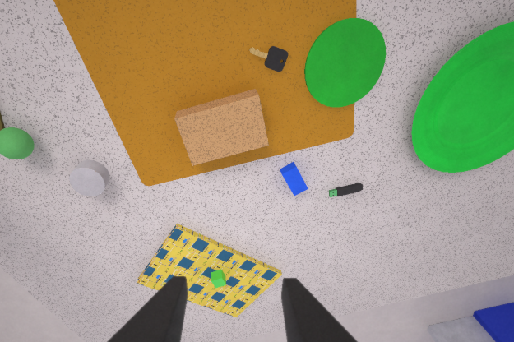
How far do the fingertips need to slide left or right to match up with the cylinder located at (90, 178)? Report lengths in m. Best guess: 0.200 m left.
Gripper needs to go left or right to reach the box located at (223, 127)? That's left.
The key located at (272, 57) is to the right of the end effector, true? yes
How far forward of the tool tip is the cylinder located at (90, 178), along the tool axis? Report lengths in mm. 261 mm ahead.
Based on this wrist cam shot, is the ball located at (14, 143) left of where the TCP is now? yes
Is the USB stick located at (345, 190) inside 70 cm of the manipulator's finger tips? yes
